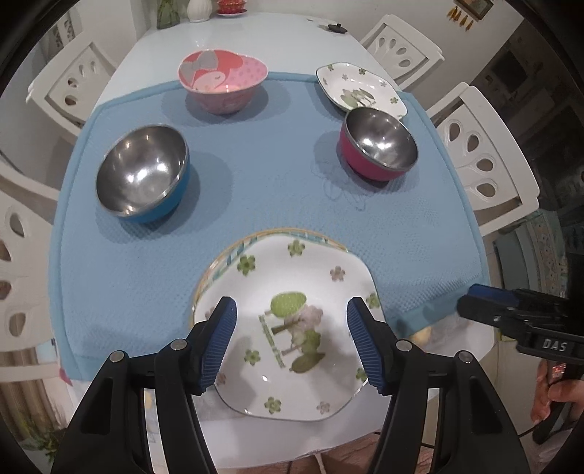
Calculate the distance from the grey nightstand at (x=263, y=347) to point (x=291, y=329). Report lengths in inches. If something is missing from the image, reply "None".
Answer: None
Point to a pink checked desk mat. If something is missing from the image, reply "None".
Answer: None
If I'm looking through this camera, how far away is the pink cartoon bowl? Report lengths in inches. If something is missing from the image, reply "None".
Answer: 11.3
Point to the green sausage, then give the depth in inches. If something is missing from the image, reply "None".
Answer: None
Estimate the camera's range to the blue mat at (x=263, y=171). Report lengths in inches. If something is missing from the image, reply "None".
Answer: 10.2
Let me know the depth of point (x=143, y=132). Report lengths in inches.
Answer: 7.1
